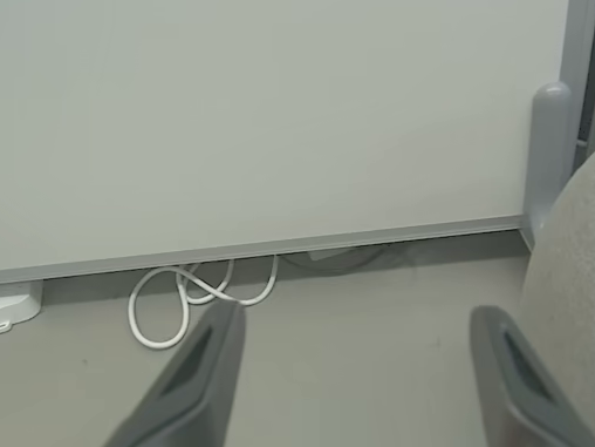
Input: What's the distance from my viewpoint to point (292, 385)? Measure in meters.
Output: 0.629
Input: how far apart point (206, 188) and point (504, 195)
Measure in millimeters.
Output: 348
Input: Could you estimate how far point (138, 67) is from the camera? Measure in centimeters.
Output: 60.8
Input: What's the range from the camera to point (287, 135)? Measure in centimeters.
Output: 64.0
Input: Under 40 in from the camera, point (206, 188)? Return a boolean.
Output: true
